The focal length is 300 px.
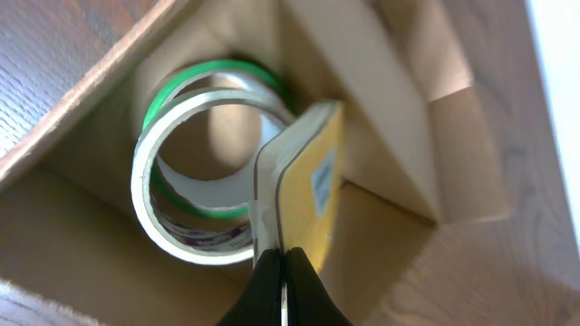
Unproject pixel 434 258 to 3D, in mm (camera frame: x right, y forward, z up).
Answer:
(185, 366, -122)

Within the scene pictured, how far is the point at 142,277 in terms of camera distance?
160mm

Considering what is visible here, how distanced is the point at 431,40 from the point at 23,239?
0.324 metres

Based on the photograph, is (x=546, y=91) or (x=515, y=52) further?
(x=546, y=91)

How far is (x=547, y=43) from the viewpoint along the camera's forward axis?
335 millimetres

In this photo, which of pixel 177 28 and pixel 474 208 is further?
pixel 474 208

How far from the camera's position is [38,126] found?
0.167 meters

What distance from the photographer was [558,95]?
1.215ft

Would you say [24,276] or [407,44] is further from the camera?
[407,44]

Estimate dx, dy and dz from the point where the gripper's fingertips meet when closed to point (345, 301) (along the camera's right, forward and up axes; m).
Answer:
(0.038, 0.096, -0.056)

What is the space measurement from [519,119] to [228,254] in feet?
1.332

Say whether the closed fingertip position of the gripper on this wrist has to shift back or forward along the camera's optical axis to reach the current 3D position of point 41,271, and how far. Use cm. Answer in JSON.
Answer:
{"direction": "forward", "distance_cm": 2.0}

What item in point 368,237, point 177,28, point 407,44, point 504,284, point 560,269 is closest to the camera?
point 177,28

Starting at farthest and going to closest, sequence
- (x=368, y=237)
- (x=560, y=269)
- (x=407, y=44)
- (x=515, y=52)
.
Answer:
(x=560, y=269) > (x=515, y=52) > (x=407, y=44) > (x=368, y=237)

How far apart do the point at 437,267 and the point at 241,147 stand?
312 millimetres

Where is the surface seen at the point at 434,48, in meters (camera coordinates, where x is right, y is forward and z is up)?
(0.141, 0.279, 0.108)

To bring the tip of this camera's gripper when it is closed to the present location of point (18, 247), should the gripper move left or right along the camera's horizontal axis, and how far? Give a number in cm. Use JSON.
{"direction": "left", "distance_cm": 10.5}

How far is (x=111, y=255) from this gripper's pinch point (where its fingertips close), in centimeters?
11.3

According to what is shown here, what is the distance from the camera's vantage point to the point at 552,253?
1.699 feet

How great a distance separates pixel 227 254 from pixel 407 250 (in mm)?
117

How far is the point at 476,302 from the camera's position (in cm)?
44.4

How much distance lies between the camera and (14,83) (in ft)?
0.517

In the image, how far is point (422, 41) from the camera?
270mm

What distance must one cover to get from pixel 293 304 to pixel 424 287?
37.7 cm

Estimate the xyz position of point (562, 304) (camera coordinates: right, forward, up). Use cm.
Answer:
(56.6, 60.2, -29.5)

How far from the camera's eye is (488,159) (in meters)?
0.363

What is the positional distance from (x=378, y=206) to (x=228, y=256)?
0.422 ft
